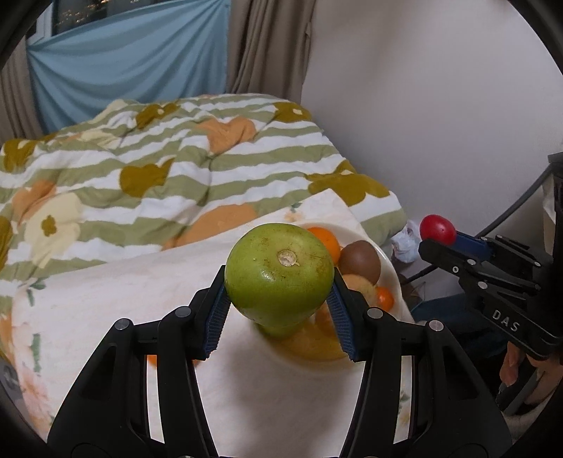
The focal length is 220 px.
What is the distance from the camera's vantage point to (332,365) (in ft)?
0.622

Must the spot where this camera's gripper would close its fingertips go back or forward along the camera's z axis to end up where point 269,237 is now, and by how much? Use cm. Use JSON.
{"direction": "back", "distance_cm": 3.7}

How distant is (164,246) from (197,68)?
1.168 metres

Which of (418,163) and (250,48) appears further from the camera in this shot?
(250,48)

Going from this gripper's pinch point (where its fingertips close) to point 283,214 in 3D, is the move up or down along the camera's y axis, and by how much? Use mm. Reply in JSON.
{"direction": "up", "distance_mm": 36}

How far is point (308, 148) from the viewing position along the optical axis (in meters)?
0.759

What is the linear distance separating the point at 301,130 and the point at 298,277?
2.728 ft

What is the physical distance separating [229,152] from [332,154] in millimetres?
364

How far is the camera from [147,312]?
0.206 m

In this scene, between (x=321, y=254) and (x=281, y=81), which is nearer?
(x=321, y=254)

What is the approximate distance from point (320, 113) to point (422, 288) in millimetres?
988

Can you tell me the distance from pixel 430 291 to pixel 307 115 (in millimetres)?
957

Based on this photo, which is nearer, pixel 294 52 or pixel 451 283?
pixel 451 283

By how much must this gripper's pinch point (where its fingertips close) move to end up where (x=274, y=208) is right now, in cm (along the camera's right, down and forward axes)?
(-1.4, -5.3, 38.8)

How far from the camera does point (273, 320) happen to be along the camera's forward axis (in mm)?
84

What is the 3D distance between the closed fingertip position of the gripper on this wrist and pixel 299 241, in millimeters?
44

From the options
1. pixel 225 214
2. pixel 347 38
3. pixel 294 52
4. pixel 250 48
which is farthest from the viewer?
pixel 294 52

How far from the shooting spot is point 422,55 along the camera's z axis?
1.487 ft

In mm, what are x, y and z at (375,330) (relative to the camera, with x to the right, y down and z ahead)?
(33, 40, 62)

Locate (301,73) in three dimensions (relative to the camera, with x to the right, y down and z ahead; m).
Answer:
(0.121, -0.825, 1.065)

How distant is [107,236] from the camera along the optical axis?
1.383 feet

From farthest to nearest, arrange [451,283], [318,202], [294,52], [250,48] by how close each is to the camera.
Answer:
[294,52], [250,48], [451,283], [318,202]

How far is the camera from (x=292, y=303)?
8.0 centimetres

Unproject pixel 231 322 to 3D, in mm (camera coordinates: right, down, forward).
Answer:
(-56, 123, 223)

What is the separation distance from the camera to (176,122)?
76.0cm

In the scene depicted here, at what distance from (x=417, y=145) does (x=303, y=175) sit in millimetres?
428

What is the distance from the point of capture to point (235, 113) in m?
0.865
